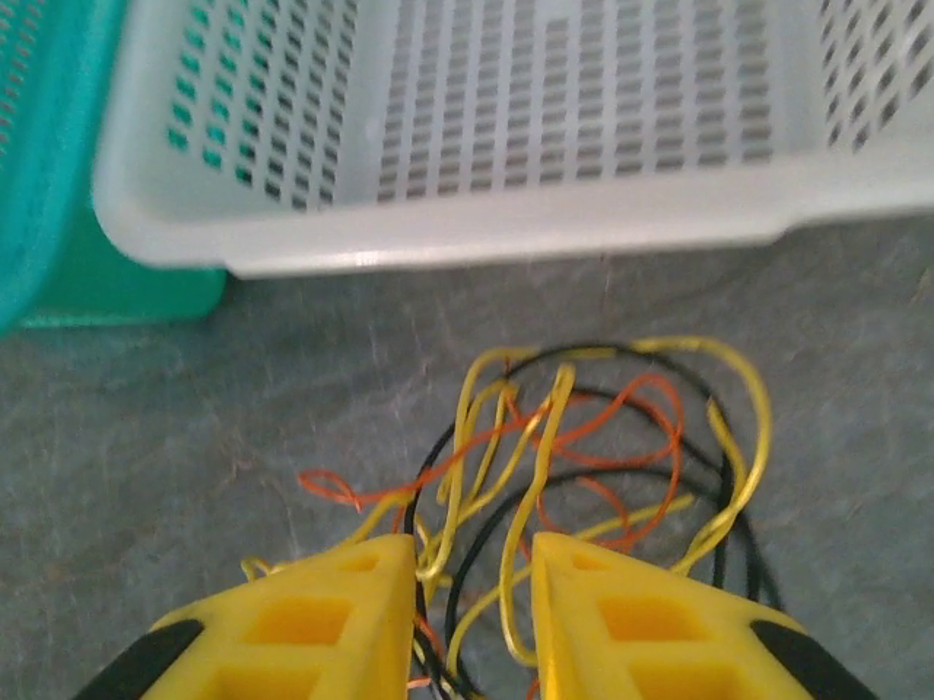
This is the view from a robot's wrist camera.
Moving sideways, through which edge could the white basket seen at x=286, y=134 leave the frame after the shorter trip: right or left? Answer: Left
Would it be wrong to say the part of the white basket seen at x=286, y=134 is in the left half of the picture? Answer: No
